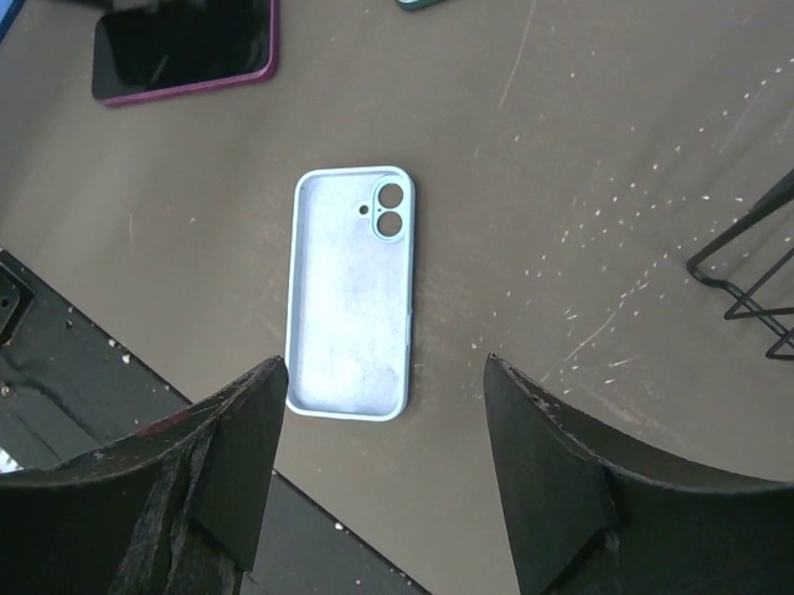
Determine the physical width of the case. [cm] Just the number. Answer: 7.8
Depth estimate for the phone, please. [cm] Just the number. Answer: 33.8
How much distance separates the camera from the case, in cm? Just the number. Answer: 30.1
